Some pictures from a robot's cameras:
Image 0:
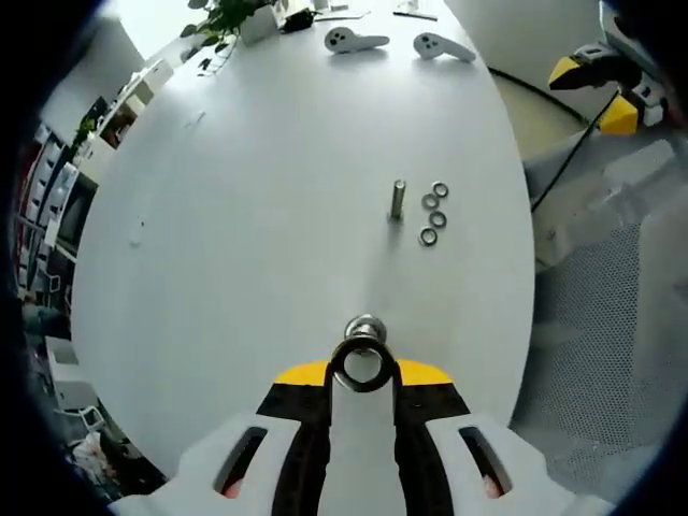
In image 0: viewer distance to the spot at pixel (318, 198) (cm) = 24.0
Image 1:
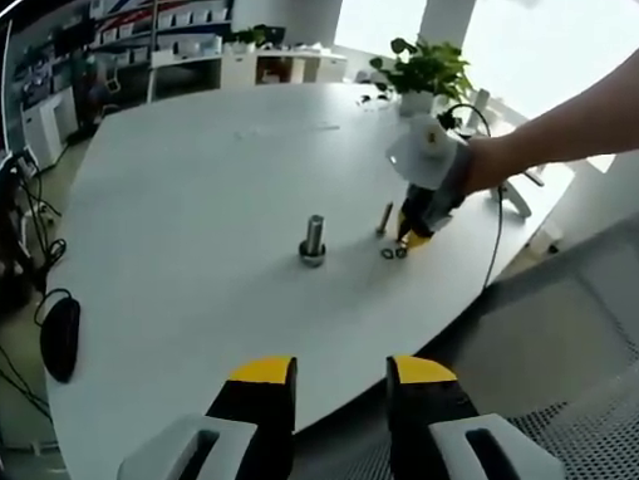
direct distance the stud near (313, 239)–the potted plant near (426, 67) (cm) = 88.1
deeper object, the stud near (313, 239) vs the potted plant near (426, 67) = potted plant
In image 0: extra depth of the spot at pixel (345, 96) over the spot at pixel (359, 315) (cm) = 7.1
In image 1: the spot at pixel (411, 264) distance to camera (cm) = 37.1
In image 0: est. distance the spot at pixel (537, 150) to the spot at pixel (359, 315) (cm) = 165.1
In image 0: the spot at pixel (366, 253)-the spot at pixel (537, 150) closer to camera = spot at pixel (366, 253)
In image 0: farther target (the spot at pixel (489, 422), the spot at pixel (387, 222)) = spot at pixel (387, 222)
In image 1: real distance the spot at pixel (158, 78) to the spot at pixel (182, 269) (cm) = 511.7
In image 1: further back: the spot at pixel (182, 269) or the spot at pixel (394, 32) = spot at pixel (394, 32)
